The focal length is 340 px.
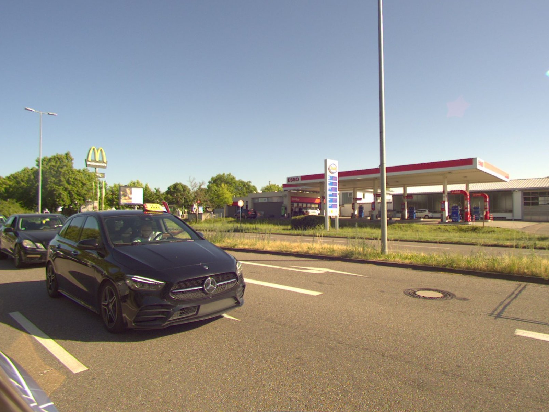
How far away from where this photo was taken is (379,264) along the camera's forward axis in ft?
29.5

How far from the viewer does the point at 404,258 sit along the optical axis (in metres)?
8.92

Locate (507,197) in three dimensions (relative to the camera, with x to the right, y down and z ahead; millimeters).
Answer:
(33496, -1135, 47689)

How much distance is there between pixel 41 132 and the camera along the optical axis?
31.1 meters

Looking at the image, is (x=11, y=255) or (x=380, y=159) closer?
(x=380, y=159)

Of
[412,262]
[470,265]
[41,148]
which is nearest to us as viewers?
[470,265]

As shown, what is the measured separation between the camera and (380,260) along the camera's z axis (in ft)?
30.4

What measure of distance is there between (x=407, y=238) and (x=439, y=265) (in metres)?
14.6

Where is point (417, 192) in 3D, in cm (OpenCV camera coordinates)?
(2484, -234, 5813)

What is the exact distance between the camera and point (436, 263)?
27.0ft

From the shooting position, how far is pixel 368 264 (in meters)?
9.19

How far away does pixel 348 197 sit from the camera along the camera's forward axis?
69979 millimetres

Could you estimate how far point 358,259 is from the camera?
9.49m

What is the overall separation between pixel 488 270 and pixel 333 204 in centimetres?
2425

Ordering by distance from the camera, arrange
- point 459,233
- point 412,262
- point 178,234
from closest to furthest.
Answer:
point 178,234, point 412,262, point 459,233

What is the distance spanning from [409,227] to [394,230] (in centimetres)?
374

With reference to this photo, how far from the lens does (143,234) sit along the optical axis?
6250mm

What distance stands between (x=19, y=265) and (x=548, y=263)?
12990 millimetres

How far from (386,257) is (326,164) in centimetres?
2235

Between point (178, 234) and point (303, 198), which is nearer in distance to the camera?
point (178, 234)

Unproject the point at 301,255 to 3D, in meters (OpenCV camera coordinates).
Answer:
(0.86, 1.52, 10.74)

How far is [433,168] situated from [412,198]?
46.8 feet

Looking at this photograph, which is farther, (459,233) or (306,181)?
(306,181)
